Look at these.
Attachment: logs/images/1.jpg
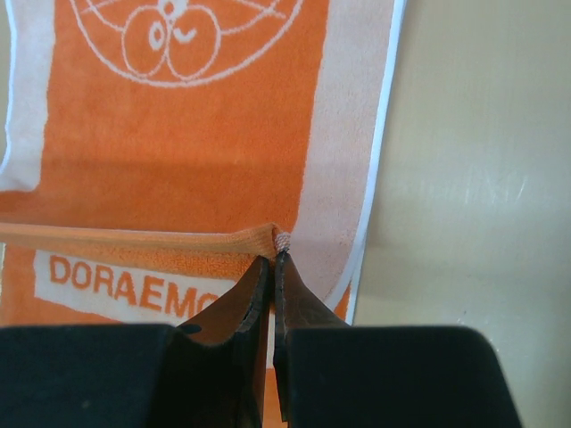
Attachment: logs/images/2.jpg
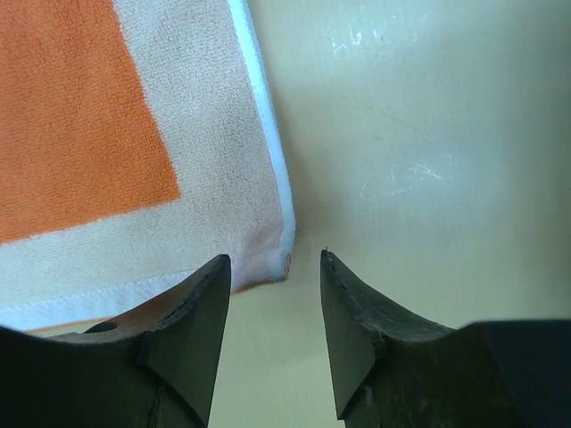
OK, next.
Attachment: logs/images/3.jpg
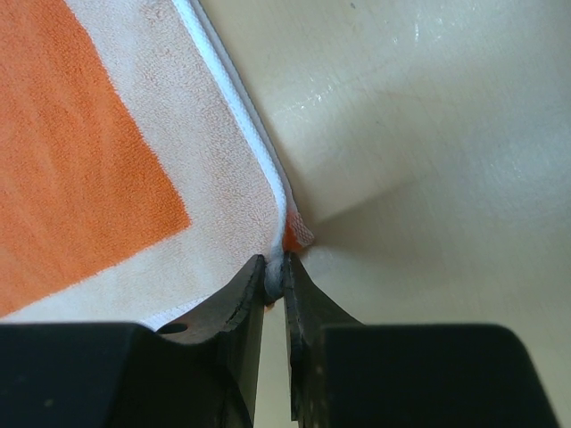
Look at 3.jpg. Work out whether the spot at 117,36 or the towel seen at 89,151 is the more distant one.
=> the towel seen at 89,151
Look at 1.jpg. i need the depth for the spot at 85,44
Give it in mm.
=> 309mm
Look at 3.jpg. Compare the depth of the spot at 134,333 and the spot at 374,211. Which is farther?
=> the spot at 374,211
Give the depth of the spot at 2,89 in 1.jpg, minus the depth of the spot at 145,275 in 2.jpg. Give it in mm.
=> 158mm
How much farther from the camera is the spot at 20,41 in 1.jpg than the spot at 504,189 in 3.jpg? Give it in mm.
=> 205mm
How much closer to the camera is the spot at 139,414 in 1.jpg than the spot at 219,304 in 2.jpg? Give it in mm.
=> 97mm
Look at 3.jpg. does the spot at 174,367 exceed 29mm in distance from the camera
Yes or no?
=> yes
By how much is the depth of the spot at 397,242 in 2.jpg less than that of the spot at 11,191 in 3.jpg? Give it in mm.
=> 28mm
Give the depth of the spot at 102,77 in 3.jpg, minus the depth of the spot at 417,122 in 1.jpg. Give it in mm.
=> -73mm
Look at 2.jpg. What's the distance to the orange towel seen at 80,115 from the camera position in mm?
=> 156mm
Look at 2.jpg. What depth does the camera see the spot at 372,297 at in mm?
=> 96mm
